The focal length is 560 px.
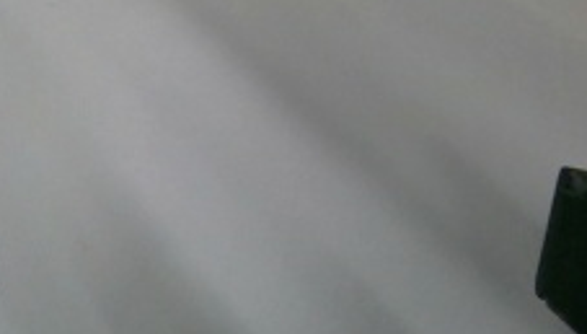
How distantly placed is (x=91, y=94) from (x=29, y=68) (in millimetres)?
26

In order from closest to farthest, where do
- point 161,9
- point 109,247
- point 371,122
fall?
point 109,247 → point 371,122 → point 161,9

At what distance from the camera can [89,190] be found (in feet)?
0.50

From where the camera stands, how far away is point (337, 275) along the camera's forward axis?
0.14m

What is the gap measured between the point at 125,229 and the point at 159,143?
28mm

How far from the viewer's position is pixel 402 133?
6.44 inches

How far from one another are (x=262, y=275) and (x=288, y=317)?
0.039 feet

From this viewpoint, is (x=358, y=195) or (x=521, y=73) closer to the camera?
(x=358, y=195)

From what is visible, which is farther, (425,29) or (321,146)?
(425,29)

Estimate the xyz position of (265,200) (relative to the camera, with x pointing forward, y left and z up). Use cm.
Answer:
(15.2, 0.8, -0.9)

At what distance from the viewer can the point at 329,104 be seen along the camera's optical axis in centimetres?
16.8

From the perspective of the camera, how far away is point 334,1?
18.8cm

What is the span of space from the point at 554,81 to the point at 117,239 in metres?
0.13

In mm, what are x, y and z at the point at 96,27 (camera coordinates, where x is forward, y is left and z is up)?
(182, 67, 48)

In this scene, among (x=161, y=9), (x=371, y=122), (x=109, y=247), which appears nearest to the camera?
(x=109, y=247)

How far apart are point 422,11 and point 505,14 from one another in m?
0.03

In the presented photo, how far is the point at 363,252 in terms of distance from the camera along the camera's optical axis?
0.479 feet

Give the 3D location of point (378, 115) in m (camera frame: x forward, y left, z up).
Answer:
(0.166, -0.024, 0.015)

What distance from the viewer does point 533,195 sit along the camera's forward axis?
0.15 m

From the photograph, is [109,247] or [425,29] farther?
[425,29]

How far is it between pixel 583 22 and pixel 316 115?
3.47 inches

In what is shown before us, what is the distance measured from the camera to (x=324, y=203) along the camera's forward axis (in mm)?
152

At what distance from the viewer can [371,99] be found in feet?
0.56
